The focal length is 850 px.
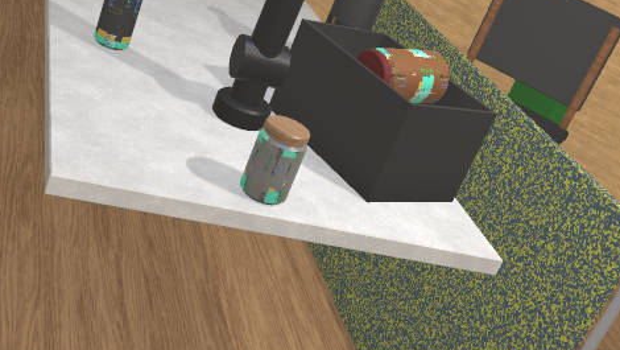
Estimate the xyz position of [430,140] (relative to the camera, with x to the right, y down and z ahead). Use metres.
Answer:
(0.185, -0.053, 1.311)

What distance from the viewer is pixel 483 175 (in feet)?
5.742

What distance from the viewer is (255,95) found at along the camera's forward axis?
1368 mm

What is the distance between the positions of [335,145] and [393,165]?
0.379ft

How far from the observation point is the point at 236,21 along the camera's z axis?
74.25 inches

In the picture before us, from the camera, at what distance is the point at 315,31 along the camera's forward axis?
55.41 inches

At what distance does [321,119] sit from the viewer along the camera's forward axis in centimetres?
139.3

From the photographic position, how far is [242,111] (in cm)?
135.6

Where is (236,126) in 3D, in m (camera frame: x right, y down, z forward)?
(-0.117, -0.078, 1.367)

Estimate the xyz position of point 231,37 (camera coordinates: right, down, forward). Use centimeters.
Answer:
(-16.3, -28.5, 177.3)

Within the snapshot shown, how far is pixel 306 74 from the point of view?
1.424 metres

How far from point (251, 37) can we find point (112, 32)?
0.264m

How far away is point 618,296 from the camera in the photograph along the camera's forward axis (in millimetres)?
2025

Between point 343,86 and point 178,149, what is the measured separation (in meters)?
0.292

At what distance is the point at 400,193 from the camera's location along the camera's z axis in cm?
134.3

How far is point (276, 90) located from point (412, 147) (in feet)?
1.000
